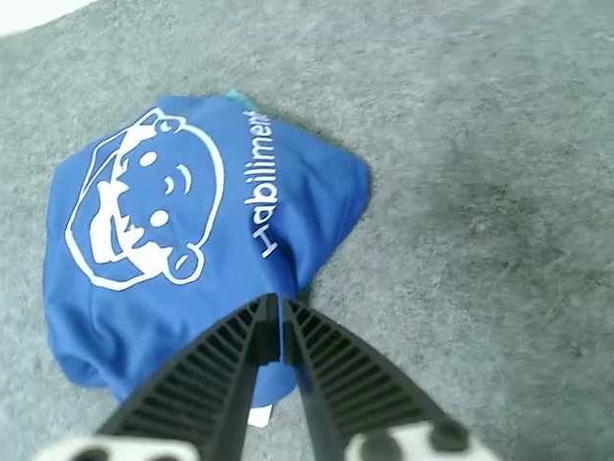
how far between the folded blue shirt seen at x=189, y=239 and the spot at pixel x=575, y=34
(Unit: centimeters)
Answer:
About 30.6cm.
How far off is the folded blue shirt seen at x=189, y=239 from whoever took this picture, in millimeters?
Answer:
About 284mm.
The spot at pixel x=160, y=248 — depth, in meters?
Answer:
About 0.289m.
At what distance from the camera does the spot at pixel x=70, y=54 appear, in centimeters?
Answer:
About 44.1cm.
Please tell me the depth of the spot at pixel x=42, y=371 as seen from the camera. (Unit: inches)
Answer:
About 14.4in.
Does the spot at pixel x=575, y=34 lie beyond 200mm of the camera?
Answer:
Yep.
